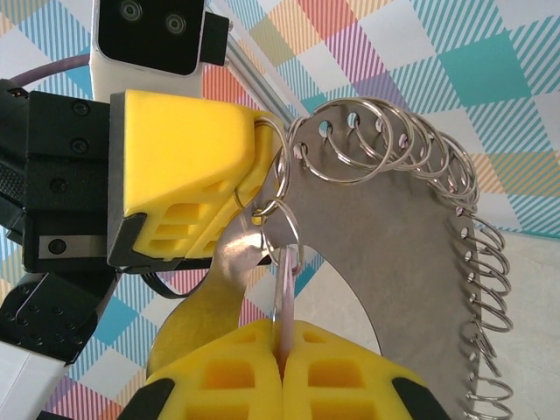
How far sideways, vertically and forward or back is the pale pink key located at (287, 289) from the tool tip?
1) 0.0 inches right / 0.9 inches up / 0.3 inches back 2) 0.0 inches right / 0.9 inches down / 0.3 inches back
1)
